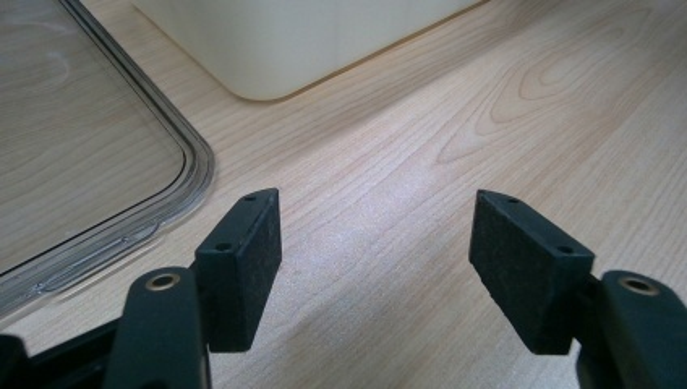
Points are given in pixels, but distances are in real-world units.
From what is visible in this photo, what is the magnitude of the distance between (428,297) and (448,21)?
209mm

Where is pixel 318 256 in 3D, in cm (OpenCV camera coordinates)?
(-1.0, 2.4, 13.5)

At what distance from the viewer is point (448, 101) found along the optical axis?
19.6cm

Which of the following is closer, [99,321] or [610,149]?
[99,321]

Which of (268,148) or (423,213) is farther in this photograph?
(268,148)

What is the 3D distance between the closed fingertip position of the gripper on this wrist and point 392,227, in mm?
33

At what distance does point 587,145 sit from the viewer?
17.5 cm

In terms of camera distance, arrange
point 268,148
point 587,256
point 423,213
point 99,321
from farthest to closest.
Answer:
1. point 268,148
2. point 423,213
3. point 99,321
4. point 587,256

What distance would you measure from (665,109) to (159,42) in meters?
0.305

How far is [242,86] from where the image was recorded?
0.597ft

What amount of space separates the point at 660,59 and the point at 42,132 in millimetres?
362

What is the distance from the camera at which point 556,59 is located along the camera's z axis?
225 mm

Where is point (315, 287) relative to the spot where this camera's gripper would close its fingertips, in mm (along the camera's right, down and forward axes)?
(-20, 26, 14)

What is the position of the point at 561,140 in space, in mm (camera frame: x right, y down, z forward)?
(110, -28, 177)

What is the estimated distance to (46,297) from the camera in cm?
12.3

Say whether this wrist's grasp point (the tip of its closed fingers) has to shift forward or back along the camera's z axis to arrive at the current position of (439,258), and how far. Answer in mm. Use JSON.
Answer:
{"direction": "forward", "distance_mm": 22}

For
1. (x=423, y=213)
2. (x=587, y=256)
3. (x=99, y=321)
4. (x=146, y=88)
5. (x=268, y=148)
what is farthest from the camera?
(x=146, y=88)

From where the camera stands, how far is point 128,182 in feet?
0.508

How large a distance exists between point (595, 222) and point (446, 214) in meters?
0.063

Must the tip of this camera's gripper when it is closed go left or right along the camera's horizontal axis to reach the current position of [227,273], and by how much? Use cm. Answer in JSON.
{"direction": "left", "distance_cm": 3.2}

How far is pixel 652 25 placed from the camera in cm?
25.3

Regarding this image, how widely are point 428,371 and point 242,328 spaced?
0.223ft

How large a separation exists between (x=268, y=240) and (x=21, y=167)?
0.483 feet

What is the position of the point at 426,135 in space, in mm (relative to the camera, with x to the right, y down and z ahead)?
(42, -30, 179)

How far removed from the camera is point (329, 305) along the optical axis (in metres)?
0.124

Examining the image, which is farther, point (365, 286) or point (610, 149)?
point (610, 149)

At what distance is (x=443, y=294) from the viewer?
12.7 cm
